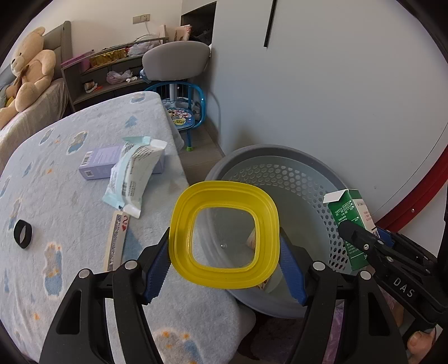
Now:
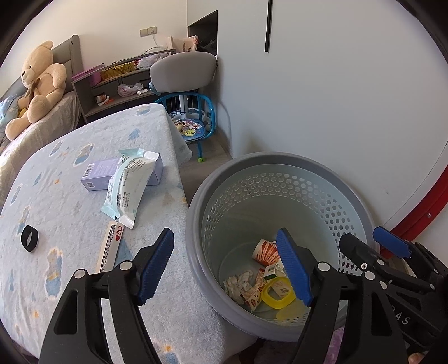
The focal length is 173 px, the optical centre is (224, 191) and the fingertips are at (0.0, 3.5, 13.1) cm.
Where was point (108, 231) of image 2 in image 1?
[114, 221]
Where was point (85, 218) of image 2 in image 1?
[84, 209]
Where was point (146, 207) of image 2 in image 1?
[152, 196]
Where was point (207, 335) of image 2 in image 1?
[223, 318]
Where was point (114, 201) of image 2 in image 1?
[119, 189]
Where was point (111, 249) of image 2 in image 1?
[118, 240]
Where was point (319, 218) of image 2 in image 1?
[312, 208]
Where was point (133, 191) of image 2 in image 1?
[139, 179]
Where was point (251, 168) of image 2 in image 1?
[252, 159]
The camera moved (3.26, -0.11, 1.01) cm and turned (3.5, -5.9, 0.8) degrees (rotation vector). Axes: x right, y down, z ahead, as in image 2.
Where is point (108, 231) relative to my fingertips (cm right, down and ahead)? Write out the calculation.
In image 1: (114, 221)
Lens distortion: too large to triangulate
Depth ≈ 18.2 cm
Right of the camera ≈ -15.1 cm
Down from the camera ≈ 5.2 cm
Offset = (right, down, depth) − fingertips = (-15.1, 5.2, 18.2) − (0.0, 3.5, 13.1) = (-15.1, 1.7, 5.1) cm
Between the fingers? no
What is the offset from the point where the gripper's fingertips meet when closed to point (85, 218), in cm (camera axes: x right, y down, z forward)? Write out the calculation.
In image 1: (84, 209)
Lens distortion: too large to triangulate
Depth ≈ 20.7 cm
Right of the camera ≈ -22.5 cm
Down from the camera ≈ 4.4 cm
Offset = (right, down, depth) − fingertips = (-22.5, 4.4, 20.7) − (0.0, 3.5, 13.1) = (-22.5, 0.9, 7.6) cm
Between the fingers? no
